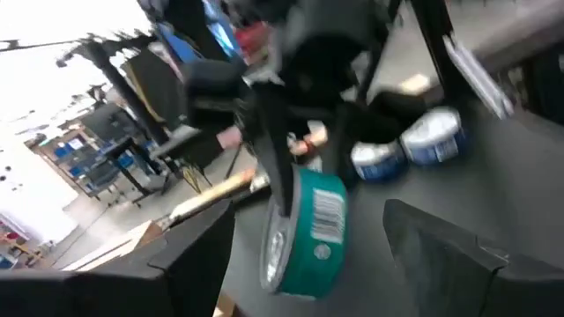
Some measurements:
Given the gripper's current pointing direction, how far ahead of the fingertips is the blue-labelled tin at 434,140? [cm] Number only. -> 28.3
how much do we shift the wrist sideways to center the fingers on the blue-labelled tin at 434,140
[cm] Number only. Positive means right. -> 19.5
